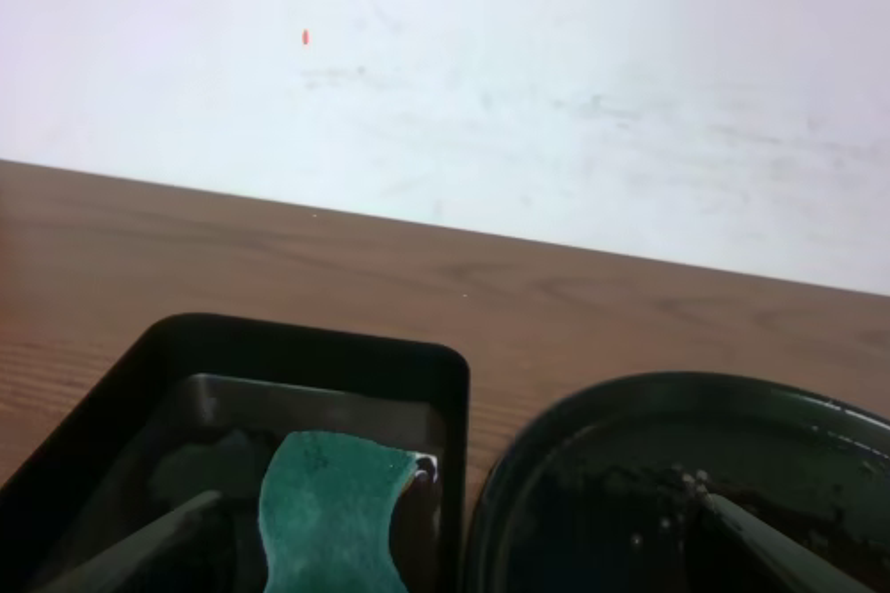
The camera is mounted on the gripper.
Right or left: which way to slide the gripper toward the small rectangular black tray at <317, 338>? The answer is left.
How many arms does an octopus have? An octopus has eight arms.
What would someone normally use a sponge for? Cleaning and scrubbing
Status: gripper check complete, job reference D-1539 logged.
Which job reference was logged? The job reference logged was D-1539.
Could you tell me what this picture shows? A curved teal sponge sits in a black rectangular tray beside a round black dish on a brown wood-grain surface, with a pale, smudged surface behind them.
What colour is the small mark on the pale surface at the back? The small mark is orange-red.
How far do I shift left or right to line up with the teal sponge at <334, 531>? Probably 5.5 cm left.
